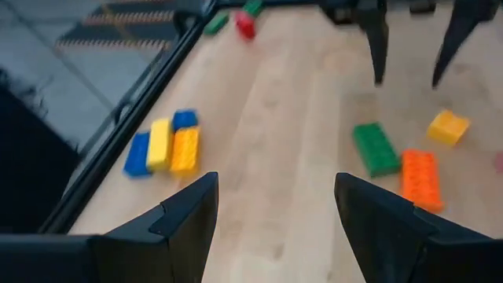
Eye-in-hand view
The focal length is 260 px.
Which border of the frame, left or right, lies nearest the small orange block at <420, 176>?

right

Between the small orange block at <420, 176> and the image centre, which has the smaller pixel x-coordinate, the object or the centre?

the centre

